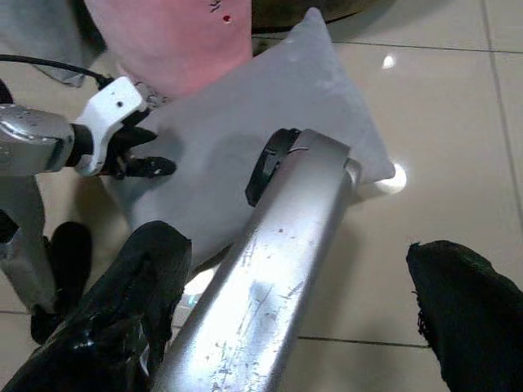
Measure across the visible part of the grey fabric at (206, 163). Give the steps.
Physical size ≈ 41.0 cm
Endpoints: (121, 206), (356, 89)
Size in the image = √((356 − 121)² + (206 − 89)²) = 263 px
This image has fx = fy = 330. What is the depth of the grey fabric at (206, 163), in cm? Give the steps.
Depth = focal length × physical size / size in the image = 330 × 41.0 / 263 = 51.4 cm
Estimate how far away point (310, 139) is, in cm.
27.0
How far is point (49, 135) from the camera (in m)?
0.325
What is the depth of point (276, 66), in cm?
52.6
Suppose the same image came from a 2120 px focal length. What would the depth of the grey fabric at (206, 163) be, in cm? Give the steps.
Depth = focal length × physical size / size in the image = 2120 × 41.0 / 263 = 330.5 cm
